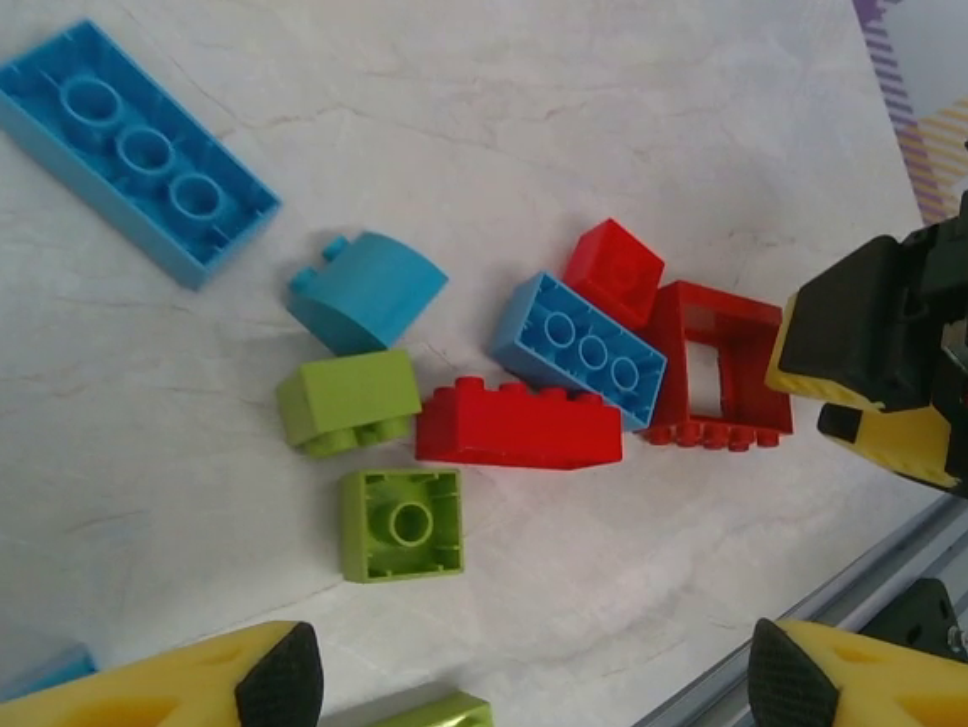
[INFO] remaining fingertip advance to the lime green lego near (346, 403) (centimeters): 9.4
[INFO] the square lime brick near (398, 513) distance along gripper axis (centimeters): 10.1
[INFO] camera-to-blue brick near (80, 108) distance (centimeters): 16.9
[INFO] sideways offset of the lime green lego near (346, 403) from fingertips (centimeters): left 5.0
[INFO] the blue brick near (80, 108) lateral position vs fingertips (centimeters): left 11.7
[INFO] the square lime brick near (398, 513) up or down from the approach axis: down
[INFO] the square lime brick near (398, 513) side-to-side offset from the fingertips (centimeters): left 4.1
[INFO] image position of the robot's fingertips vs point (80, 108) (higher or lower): lower
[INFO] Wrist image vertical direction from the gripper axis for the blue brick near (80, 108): up
